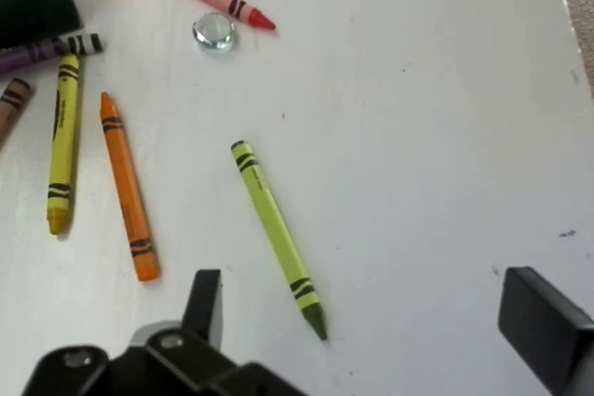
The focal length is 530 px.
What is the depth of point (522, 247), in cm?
22.4
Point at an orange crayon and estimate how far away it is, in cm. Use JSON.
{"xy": [129, 188], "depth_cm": 22.2}
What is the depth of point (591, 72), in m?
1.34
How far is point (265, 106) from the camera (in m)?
0.25
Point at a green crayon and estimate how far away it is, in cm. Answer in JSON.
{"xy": [277, 234], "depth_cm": 21.9}
